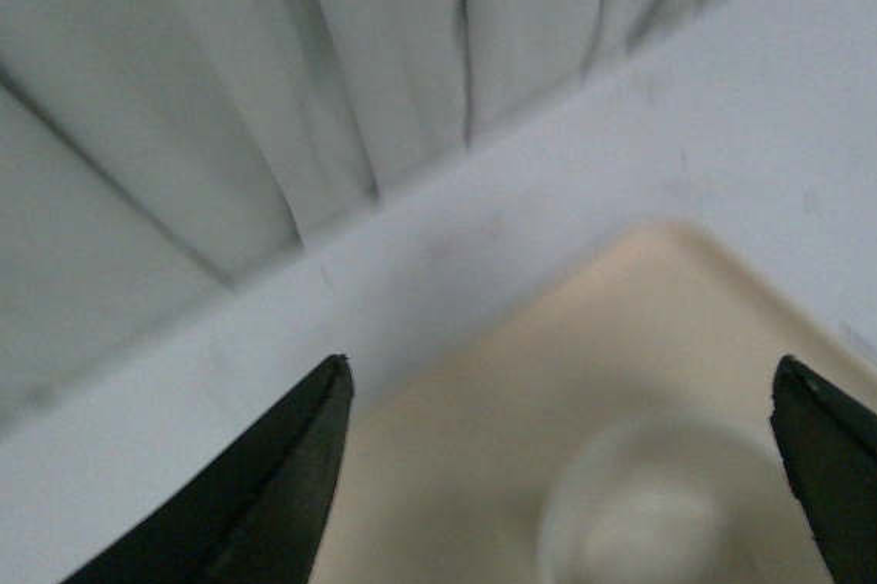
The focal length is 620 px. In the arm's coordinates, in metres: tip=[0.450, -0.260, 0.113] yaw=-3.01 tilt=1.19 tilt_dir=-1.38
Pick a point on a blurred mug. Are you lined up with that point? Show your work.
Blurred mug: pixel (663, 515)
Going straight down, the gripper lands at: (573, 564)
Gap right in the image ≈ 0.039 m
Gap up in the image ≈ 0.017 m
Image right, in the arm's axes = (cos(yaw), sin(yaw)) = (cos(-3.01), sin(-3.01)) = (-0.991, -0.131)
Image up, in the arm's axes = (-sin(yaw), cos(yaw)) = (0.131, -0.991)
Move = gap right × image right + gap up × image up = 0.039 × (-0.991, -0.131) + 0.017 × (0.131, -0.991) = (-0.036, -0.022) m
New position = tip + move = (0.450, -0.260) + (-0.036, -0.022) = (0.414, -0.282) m
Length of the move = √((-0.036)² + (-0.022)²) = 0.042 m
Lined up (within 0.02 m)? 0.042 ≥ 0.02, so no
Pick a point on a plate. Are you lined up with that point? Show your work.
Plate: pixel (507, 392)
Going straight down, the gripper lands at: (573, 564)
Gap right in the image ≈ -0.027 m
Gap up in the image ≈ 0.078 m
Image right, in the arm's axes = (cos(yaw), sin(yaw)) = (cos(-3.01), sin(-3.01)) = (-0.991, -0.131)
Image up, in the arm's axes = (-sin(yaw), cos(yaw)) = (0.131, -0.991)
Move = gap right × image right + gap up × image up = -0.027 × (-0.991, -0.131) + 0.078 × (0.131, -0.991) = (0.037, -0.074) m
New position = tip + move = (0.450, -0.260) + (0.037, -0.074) = (0.487, -0.334) m
Length of the move = √(0.037² + (-0.074)²) = 0.083 m
Lined up (within 0.02 m)? 0.083 ≥ 0.02, so no
